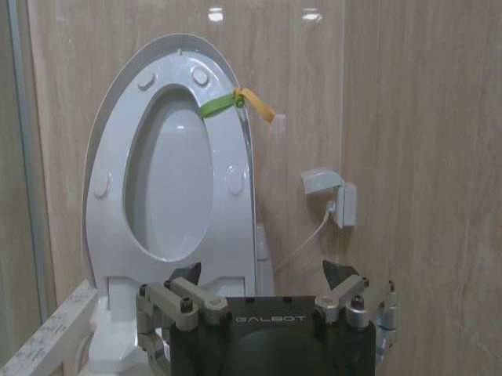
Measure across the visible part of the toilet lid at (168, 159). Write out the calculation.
Actual size ≈ 36.9 cm
Opposite edges: (85, 162), (251, 157)
Size in pixels = √((251 − 85)² + (162 − 157)²) = 166 px
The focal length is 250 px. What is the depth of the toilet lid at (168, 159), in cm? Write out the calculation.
Depth = focal length × actual size / size in pixels = 250 × 36.9 / 166 = 55.6 cm
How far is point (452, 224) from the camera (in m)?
0.38
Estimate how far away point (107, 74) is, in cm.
86.8
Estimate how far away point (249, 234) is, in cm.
53.0
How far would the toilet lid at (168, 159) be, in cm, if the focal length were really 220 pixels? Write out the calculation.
Depth = focal length × actual size / size in pixels = 220 × 36.9 / 166 = 48.9 cm
